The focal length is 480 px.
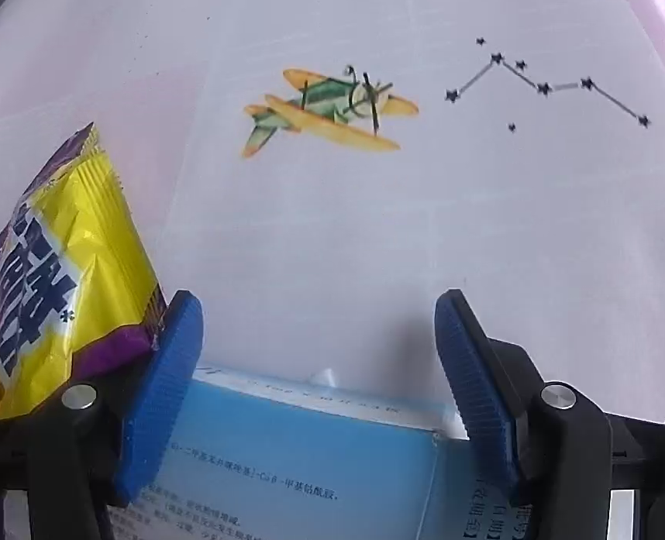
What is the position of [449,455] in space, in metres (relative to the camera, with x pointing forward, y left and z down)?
(0.111, -0.029, 0.047)

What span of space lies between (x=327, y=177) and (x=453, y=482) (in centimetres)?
10.5

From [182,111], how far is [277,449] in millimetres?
153

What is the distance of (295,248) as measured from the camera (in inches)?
6.07

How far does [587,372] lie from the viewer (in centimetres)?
11.1

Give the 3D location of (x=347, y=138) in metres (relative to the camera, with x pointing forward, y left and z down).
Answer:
(0.166, -0.006, -0.047)

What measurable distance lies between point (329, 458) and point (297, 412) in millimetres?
16

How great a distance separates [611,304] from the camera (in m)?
0.115

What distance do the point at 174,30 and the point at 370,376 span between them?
21.8 centimetres

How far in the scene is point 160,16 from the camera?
0.816ft

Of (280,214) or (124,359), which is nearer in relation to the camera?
(124,359)

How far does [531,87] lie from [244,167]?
110 millimetres

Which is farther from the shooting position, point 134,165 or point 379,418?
point 134,165

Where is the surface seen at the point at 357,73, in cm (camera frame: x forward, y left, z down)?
(17.8, -1.0, -7.8)

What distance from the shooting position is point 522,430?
73 mm

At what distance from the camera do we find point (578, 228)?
0.415 feet

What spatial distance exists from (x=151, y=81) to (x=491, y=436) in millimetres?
224

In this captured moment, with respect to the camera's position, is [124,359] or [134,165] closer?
[124,359]

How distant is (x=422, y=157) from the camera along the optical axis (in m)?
0.153

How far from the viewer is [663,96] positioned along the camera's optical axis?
0.135 m

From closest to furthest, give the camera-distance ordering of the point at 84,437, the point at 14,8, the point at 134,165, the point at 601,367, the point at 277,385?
1. the point at 84,437
2. the point at 601,367
3. the point at 277,385
4. the point at 134,165
5. the point at 14,8

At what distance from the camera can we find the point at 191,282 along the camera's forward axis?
0.161 metres

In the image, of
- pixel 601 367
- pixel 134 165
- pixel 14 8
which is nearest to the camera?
pixel 601 367
